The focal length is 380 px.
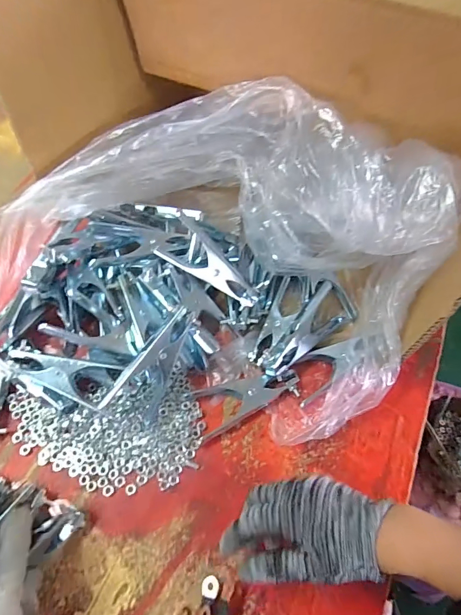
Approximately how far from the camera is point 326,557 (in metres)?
0.286

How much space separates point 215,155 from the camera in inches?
20.07

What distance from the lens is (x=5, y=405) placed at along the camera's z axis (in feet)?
1.447

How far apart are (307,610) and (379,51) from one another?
527 millimetres

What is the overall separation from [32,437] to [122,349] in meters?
0.133

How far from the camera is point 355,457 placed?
17.00 inches

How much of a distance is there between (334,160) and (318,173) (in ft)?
0.072

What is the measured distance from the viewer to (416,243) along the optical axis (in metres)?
0.361

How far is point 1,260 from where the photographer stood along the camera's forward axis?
0.472 meters

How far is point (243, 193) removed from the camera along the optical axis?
51.0 centimetres

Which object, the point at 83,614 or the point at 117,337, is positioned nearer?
the point at 83,614

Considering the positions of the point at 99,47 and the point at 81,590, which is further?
the point at 99,47

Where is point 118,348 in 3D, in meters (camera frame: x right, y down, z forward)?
(-0.131, 0.048, 0.452)

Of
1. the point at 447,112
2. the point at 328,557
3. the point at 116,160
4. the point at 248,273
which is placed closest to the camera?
the point at 328,557

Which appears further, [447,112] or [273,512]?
[447,112]

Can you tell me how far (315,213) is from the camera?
1.408 feet

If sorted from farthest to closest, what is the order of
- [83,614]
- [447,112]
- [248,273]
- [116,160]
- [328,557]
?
[248,273] > [116,160] > [447,112] > [83,614] > [328,557]

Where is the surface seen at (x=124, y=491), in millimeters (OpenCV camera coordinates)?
(-110, 191, 398)

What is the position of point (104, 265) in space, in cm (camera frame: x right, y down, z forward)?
(-16.3, -5.4, 49.8)

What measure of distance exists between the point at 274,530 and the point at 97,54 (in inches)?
21.35

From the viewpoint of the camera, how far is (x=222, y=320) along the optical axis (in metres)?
0.474

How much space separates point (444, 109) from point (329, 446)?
14.80 inches

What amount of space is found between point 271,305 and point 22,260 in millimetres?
318
